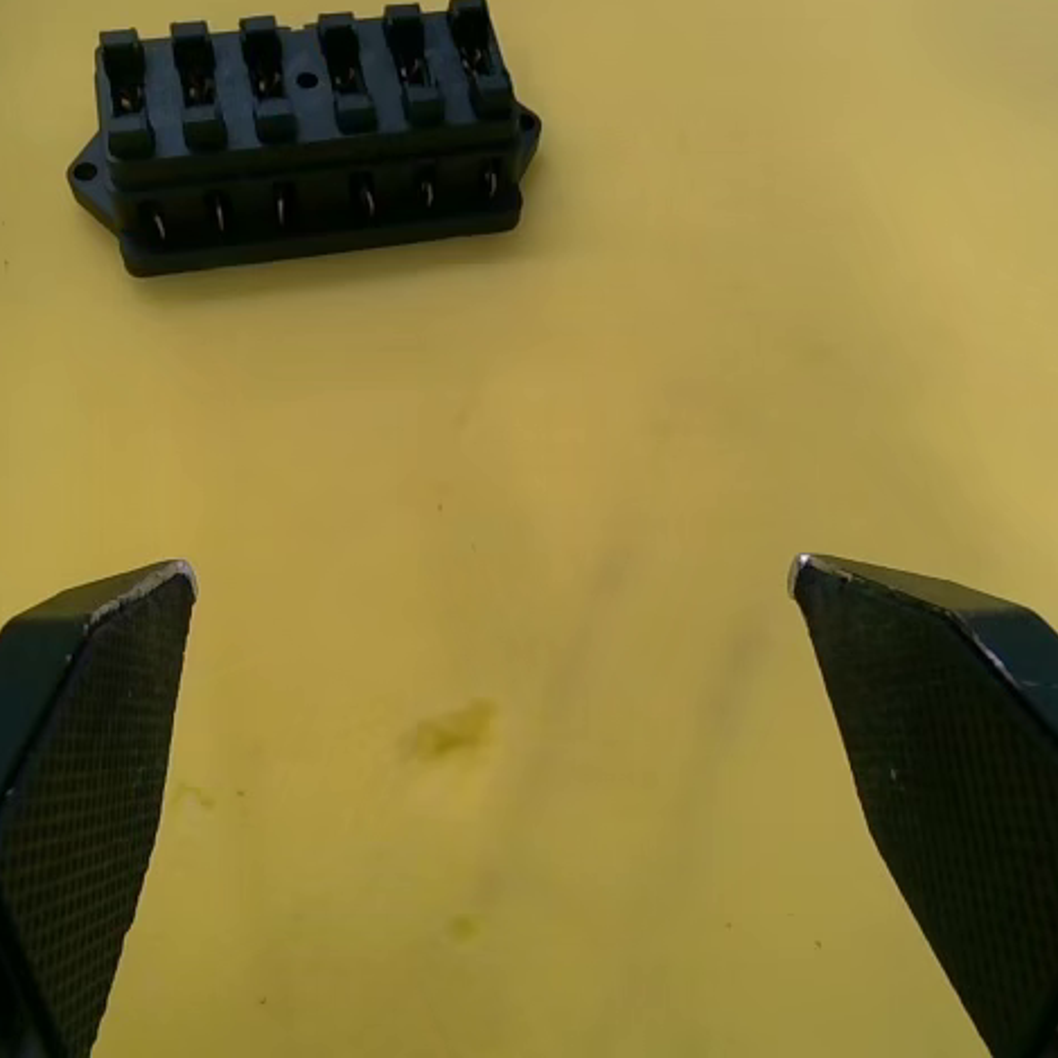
- Quick one: depth of the black fuse box?
- 18.8 centimeters
- Would the black fuse box go between two walls 9 centimeters apart? Return a boolean.
- true
- What's the real length of the black fuse box, longest dimension?
- 10.4 centimeters
